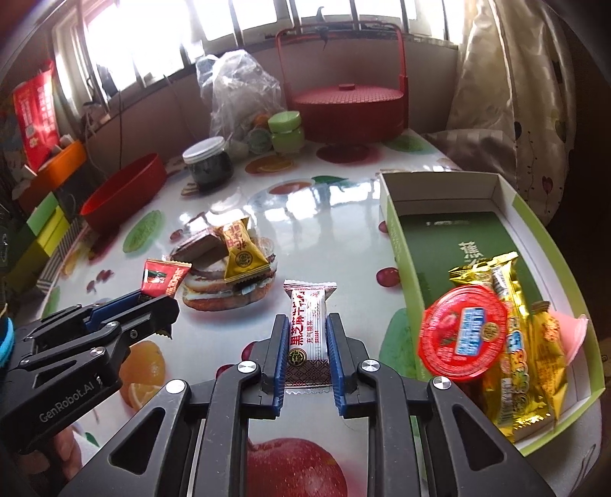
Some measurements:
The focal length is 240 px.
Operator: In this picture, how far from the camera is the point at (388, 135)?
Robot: about 34.2 centimeters
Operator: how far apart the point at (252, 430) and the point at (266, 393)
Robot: about 8.1 centimeters
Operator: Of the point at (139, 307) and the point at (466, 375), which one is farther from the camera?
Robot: the point at (139, 307)
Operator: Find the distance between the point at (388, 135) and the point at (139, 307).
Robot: about 41.0 centimeters
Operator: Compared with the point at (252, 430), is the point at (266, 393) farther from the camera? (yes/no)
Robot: no
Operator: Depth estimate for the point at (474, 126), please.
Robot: about 43.3 centimeters
